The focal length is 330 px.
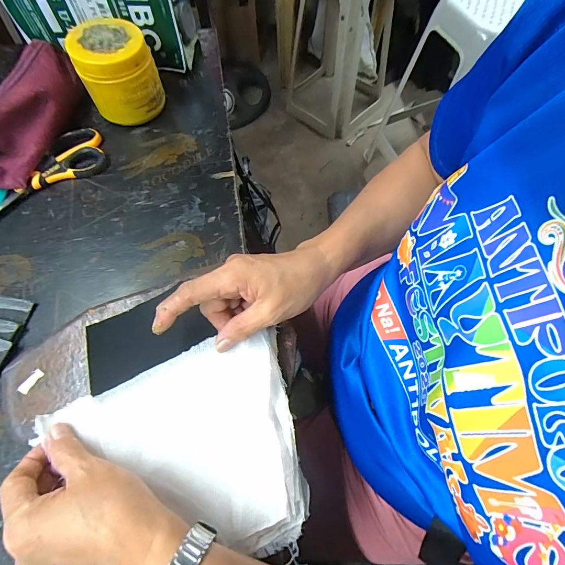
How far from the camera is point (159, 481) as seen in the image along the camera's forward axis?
264 mm

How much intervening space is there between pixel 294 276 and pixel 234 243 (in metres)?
0.14

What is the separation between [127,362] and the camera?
289 mm

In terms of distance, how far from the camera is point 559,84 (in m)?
0.17

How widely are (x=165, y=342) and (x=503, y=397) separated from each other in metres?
0.25

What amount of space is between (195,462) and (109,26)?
515 mm

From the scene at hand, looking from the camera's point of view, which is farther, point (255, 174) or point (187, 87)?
point (255, 174)

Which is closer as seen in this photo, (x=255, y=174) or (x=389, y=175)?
(x=389, y=175)

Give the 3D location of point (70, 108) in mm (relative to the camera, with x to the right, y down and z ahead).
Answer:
(-291, -239, 458)

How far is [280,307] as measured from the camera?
0.892 feet

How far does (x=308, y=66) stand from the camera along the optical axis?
167.9cm

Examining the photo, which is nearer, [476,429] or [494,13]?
[476,429]

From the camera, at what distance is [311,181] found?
137.8cm

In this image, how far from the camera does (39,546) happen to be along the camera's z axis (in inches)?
7.93

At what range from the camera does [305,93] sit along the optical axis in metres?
1.49

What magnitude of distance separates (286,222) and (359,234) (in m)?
0.98

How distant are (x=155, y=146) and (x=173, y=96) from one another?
0.11 m

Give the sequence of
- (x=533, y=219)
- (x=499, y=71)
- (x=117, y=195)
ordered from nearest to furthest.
(x=533, y=219), (x=499, y=71), (x=117, y=195)

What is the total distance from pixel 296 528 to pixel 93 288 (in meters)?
0.31

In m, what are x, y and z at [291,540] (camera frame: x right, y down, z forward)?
(0.007, 0.212, 0.267)

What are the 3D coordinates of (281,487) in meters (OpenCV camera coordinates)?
(0.000, 0.163, 0.260)

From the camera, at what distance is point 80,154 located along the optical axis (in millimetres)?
442

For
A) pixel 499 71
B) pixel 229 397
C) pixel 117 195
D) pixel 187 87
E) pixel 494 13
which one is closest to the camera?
pixel 499 71
